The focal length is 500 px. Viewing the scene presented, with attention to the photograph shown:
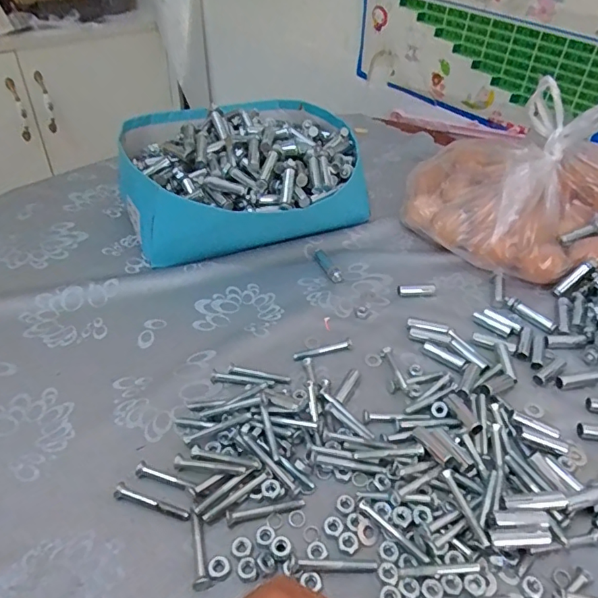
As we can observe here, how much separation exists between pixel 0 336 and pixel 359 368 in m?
0.334

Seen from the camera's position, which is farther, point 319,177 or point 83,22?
point 83,22

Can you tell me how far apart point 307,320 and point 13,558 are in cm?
29.9

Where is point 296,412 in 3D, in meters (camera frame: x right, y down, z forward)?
(-0.002, 0.091, 0.402)

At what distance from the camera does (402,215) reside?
633 millimetres

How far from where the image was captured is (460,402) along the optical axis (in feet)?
1.359

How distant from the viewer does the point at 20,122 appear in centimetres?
113.7

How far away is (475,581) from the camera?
1.035 feet

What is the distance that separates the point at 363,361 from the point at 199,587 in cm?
22.7

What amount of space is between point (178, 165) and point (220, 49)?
880mm

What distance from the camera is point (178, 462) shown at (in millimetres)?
369

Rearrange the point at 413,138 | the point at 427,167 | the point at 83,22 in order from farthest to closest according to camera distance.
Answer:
the point at 83,22 > the point at 413,138 > the point at 427,167

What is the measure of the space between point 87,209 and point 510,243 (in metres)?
0.515

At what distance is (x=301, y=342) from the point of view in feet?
1.558

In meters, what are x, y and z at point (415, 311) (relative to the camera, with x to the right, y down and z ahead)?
(0.120, 0.013, 0.514)

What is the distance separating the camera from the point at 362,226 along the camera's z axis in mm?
623

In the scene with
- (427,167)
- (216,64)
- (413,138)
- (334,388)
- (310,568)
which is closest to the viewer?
(310,568)

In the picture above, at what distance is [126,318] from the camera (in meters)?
0.489

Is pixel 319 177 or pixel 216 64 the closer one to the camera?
pixel 319 177

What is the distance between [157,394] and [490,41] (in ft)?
2.292

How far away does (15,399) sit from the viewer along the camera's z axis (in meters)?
0.412

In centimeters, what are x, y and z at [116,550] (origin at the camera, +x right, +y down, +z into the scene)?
(-12.0, 16.5, 32.8)

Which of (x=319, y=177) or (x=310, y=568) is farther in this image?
(x=319, y=177)
